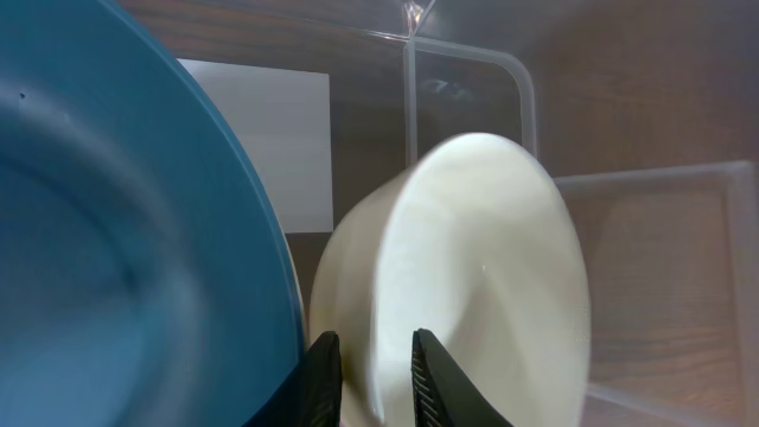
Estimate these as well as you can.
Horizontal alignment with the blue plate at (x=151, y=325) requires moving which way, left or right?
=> left
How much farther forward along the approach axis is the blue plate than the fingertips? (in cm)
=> roughly 2.5 centimetres
